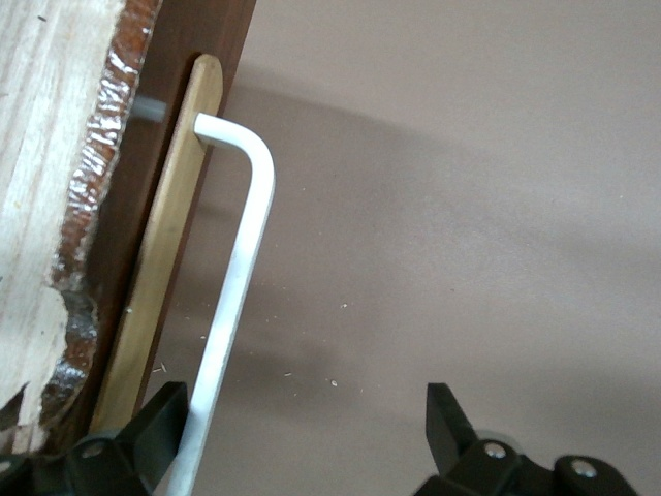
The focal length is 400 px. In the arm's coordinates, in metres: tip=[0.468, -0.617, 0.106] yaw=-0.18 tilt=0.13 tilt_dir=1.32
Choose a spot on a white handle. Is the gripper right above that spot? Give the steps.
White handle: at (212, 129)
Spot straight below the gripper: (318, 348)
Gap right in the picture ~ -0.028 m
Gap up in the picture ~ 0.104 m
Picture right, in the arm's axes = (cos(yaw), sin(yaw)) = (cos(-0.18), sin(-0.18)) = (0.984, -0.179)
Picture up, in the arm's axes = (-sin(yaw), cos(yaw)) = (0.179, 0.984)
Move = gap right * picture right + gap up * picture up = -0.028 * (0.984, -0.179) + 0.104 * (0.179, 0.984) = (-0.009, 0.107) m
Goal = tip + move = (0.468, -0.617) + (-0.009, 0.107) = (0.459, -0.510) m
Distance to move = sqrt((-0.009)**2 + 0.107**2) = 0.107 m
Lined up (within 0.02 m)? 0.107 >= 0.02, so no
